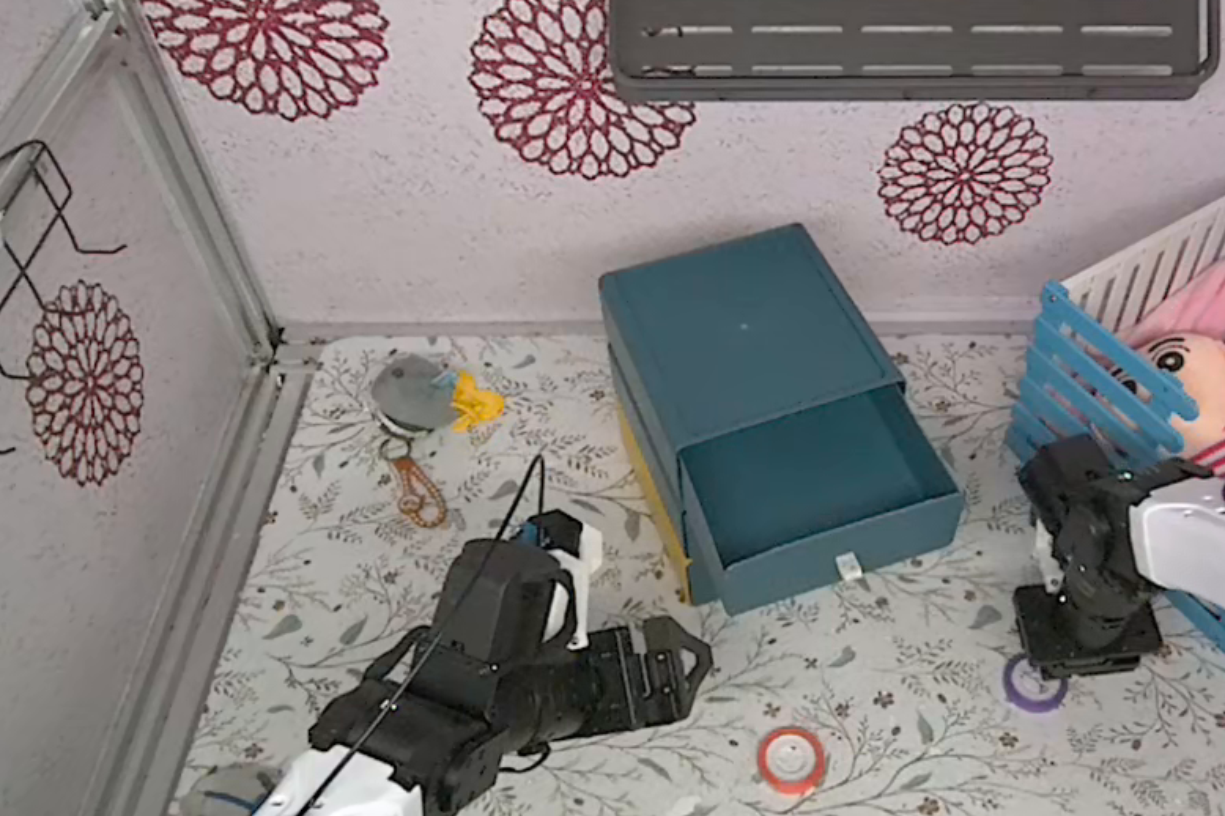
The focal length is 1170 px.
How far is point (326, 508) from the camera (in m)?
1.099
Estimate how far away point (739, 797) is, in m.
0.919
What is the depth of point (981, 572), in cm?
105.4
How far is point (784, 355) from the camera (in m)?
0.915
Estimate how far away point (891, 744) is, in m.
0.947
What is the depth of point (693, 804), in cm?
91.6
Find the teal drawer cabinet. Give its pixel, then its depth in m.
(775, 433), 0.864 m
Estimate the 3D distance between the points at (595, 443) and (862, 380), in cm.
34.9
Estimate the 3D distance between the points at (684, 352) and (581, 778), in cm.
34.8
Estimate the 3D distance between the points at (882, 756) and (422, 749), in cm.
45.5
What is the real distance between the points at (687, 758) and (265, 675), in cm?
36.6
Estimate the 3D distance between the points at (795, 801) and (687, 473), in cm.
27.6
